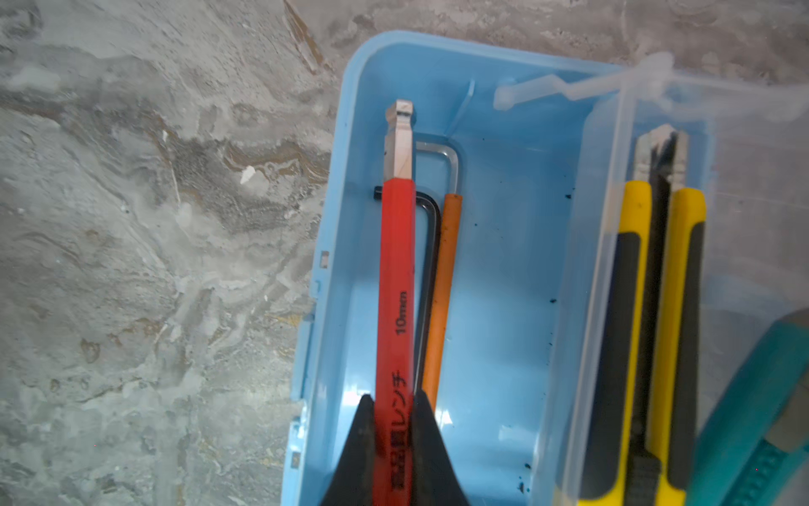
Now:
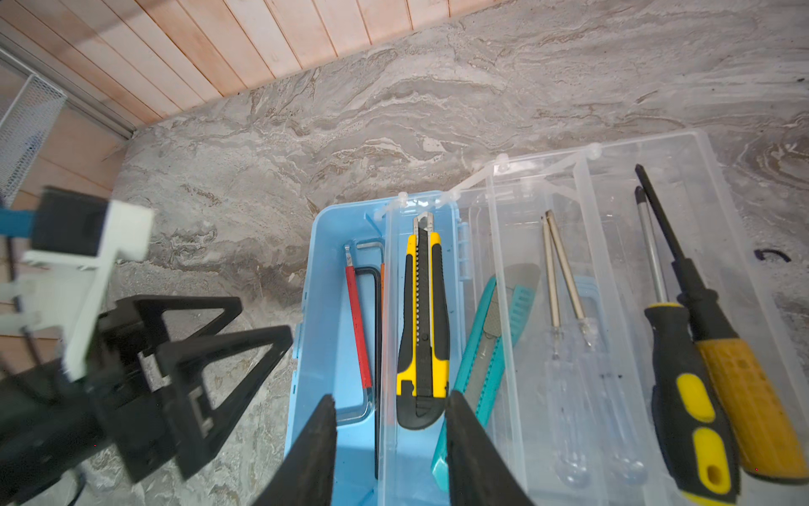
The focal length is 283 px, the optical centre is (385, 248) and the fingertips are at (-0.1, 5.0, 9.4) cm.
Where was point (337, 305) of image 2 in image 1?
[357, 255]
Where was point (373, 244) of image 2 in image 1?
[433, 149]
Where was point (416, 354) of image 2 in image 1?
[625, 473]
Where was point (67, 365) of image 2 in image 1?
out of view
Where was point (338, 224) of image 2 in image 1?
[393, 85]
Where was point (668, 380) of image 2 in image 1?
out of view
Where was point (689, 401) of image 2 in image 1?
out of view
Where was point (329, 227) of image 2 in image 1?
[379, 88]
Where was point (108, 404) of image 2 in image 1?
out of view
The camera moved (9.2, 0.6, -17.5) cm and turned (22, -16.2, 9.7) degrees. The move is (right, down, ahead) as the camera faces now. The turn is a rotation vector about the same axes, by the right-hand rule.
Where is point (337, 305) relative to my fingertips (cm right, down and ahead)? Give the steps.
In image 1: (357, 255)
Lens distortion: small
Corrected for the turn = (357, 255) rotated by (-22, 16.2, -9.7) degrees = (451, 370)
Disparity in x = 451 - 337 = 114 px
Pixels from centre = 451 - 385 = 66 px
Depth = (focal length * move right - pixels from centre * move ahead) / disparity = (283 * 9.2 - 66 * (-17.5)) / 114 = (2603.6 - (-1155)) / 114 = 3758.6 / 114 = 33.0 cm
Right of the camera ~ -5.5 cm
Down from the camera ~ 6.3 cm
Offset = (right, down, depth) - fingertips = (-5.5, 6.3, 33.0) - (-0.1, 5.0, 9.4) = (-5.4, 1.3, 23.6) cm
Between the fingers? no
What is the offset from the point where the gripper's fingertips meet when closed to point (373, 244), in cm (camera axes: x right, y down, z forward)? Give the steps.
In image 1: (433, 149)
Lens distortion: small
Corrected for the turn = (433, 149) rotated by (-22, 16.2, -9.7) degrees = (507, 245)
Disparity in x = 507 - 373 = 134 px
Pixels from centre = 507 - 385 = 122 px
Depth = (focal length * move right - pixels from centre * move ahead) / disparity = (283 * 9.2 - 122 * (-17.5)) / 134 = (2603.6 - (-2135)) / 134 = 4738.6 / 134 = 35.4 cm
Right of the camera = (x - centre x) * depth / focal length = (373 - 385) * 35.4 / 283 = -1.5 cm
Down from the camera = (y - centre y) * depth / focal length = (244 - 248) * 35.4 / 283 = -0.5 cm
Offset = (right, down, depth) - fingertips = (-1.5, -0.5, 35.4) - (-0.1, 5.0, 9.4) = (-1.4, -5.5, 26.0) cm
Between the fingers? no
